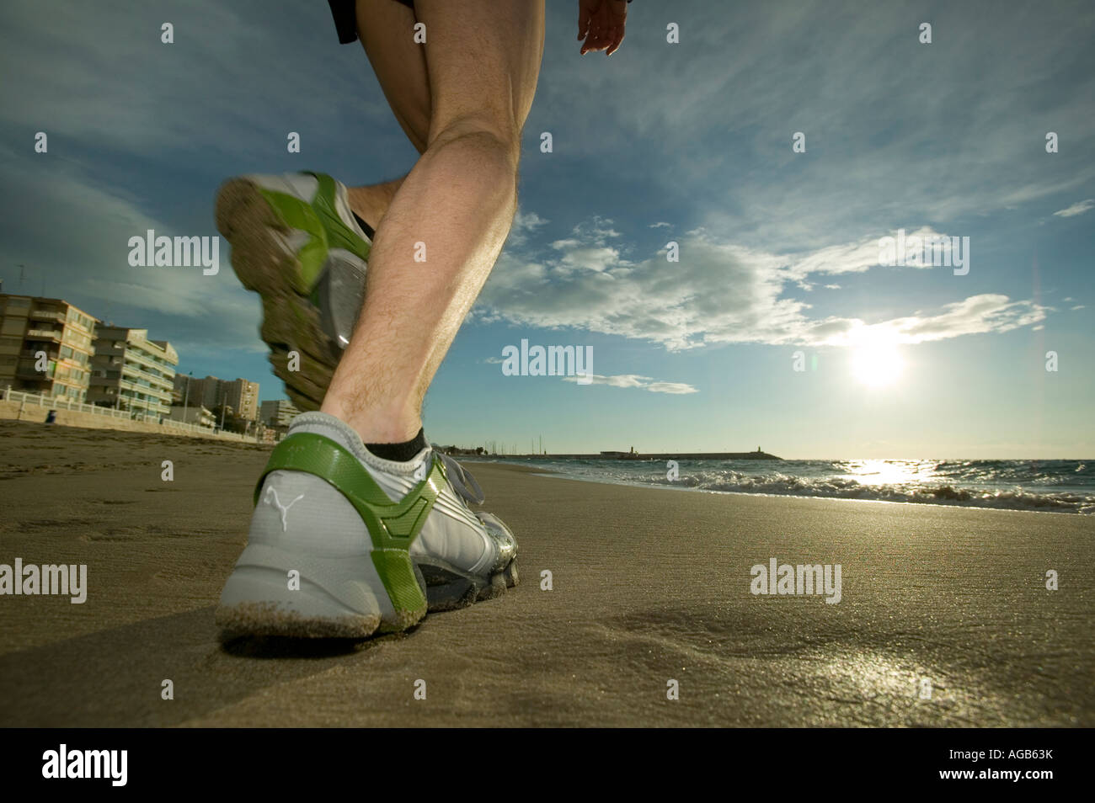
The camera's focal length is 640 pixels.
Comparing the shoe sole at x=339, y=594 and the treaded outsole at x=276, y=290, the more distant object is the treaded outsole.
